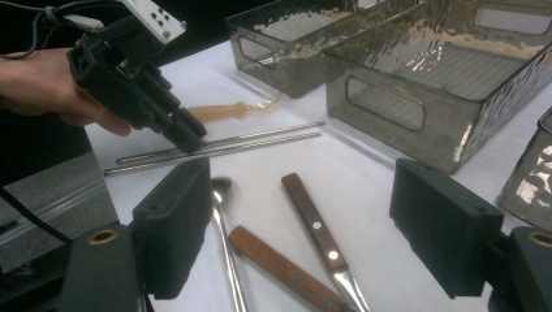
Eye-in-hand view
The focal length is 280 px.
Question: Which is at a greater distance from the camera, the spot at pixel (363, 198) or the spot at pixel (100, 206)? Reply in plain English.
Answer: Depth comparison of the spot at pixel (363, 198) and the spot at pixel (100, 206): the farther is the spot at pixel (100, 206).

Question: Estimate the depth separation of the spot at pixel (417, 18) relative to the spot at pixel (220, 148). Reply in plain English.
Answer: In this image, the spot at pixel (417, 18) is behind the spot at pixel (220, 148) by roughly 5.1 centimetres.

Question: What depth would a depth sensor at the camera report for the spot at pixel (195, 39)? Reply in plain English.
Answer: From the viewpoint of this photo, the spot at pixel (195, 39) is 112.9 centimetres away.

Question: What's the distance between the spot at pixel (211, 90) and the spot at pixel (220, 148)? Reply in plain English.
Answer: The Euclidean distance from the spot at pixel (211, 90) to the spot at pixel (220, 148) measures 14.2 centimetres.

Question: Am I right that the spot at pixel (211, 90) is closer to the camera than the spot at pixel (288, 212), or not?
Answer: nope

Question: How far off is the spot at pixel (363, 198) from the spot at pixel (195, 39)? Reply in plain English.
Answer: Going straight from the spot at pixel (195, 39) to the spot at pixel (363, 198) covers 109.5 centimetres.

